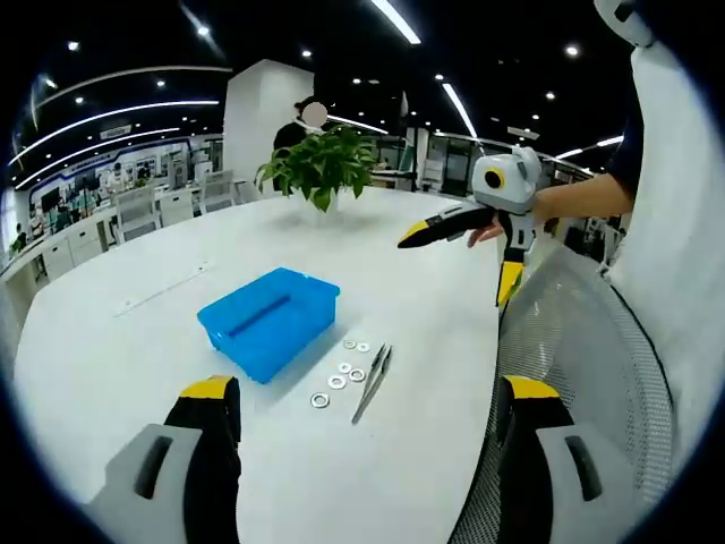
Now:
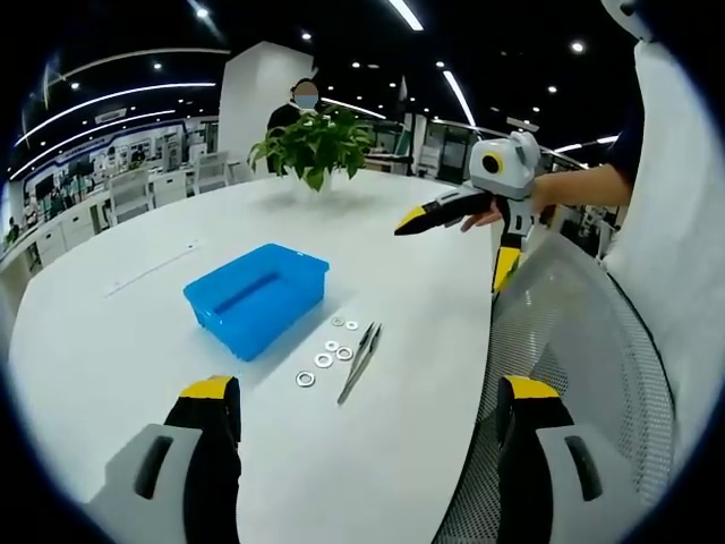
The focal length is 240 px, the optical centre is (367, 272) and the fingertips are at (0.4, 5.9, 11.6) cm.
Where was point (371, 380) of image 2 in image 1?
[383, 399]
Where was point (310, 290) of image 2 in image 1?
[322, 314]
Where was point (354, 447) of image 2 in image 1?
[368, 463]
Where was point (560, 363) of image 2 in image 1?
[566, 377]
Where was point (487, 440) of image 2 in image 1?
[494, 450]
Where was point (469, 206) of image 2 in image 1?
[471, 221]
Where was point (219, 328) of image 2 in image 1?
[233, 351]
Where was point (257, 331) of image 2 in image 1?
[271, 354]
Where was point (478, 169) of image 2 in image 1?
[481, 185]
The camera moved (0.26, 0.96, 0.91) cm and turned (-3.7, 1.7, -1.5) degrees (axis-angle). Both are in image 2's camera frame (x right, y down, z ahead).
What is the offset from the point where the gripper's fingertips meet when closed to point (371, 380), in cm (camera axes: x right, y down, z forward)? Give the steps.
Same point in image 1: (383, 399)
Lens distortion: small
Corrected for the turn = (383, 399) rotated by (3.7, -1.7, 1.5) degrees = (372, 380)
Disparity in x = 372 - 371 = 1 px, too small to triangulate
Depth by eye ≈ 22.7 cm
Right of the camera ≈ 0.4 cm
Down from the camera ≈ 11.0 cm
Offset = (right, down, depth) - fingertips = (0.4, 11.0, 22.7) - (0.4, 5.9, 11.6) = (0.0, 5.1, 11.1) cm
Between the fingers? no
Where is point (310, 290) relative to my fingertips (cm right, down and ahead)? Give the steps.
Same point in image 1: (322, 314)
Lens distortion: small
Corrected for the turn = (322, 314) rotated by (3.7, -1.7, 1.5) degrees = (314, 297)
Disparity in y = 297 - 290 = 7 px, too small to triangulate
Depth by eye ≈ 30.0 cm
Right of the camera = (x - centre x) * depth / focal length = (310 - 367) * 30.0 / 240 = -7.1 cm
Down from the camera = (y - centre y) * depth / focal length = (290 - 272) * 30.0 / 240 = 2.2 cm
Offset = (right, down, depth) - fingertips = (-7.1, 2.2, 30.0) - (0.4, 5.9, 11.6) = (-7.5, -3.7, 18.4) cm
Between the fingers? no
